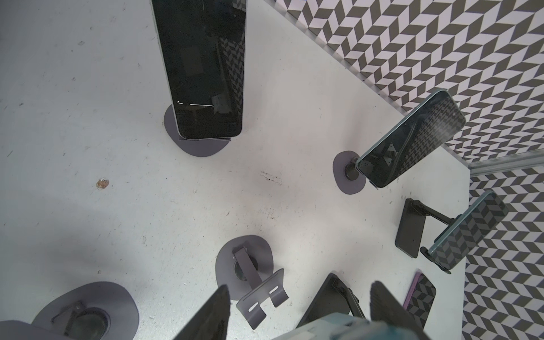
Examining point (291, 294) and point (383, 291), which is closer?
point (383, 291)

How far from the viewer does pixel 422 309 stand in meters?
0.413

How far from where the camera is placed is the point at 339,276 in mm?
344

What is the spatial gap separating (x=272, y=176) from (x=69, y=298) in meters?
0.261

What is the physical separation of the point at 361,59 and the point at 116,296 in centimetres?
56.9

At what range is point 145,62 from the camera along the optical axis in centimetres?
25.5

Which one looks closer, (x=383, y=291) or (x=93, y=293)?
(x=383, y=291)

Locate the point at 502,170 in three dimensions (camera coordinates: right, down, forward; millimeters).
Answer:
(628, -48, 576)

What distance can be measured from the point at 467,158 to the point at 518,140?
12.5cm

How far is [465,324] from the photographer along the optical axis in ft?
1.775

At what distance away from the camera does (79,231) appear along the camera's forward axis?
209mm

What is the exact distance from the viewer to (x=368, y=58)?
1.398 feet

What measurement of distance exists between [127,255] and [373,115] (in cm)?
49.1

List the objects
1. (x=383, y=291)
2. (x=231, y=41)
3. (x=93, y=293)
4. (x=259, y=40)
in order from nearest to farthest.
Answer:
1. (x=383, y=291)
2. (x=231, y=41)
3. (x=93, y=293)
4. (x=259, y=40)

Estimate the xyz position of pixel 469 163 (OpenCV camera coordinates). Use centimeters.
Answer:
(57.5, -7.5, 62.8)

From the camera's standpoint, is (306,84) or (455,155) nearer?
(306,84)

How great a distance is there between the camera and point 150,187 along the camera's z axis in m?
0.240

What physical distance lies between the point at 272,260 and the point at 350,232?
15.9 centimetres

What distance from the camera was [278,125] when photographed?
33.1cm

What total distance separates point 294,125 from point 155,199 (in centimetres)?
23.8

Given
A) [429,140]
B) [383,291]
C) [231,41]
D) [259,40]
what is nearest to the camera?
[383,291]

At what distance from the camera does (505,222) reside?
54.4 centimetres

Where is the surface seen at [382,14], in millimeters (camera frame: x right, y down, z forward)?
(161, -295, 349)
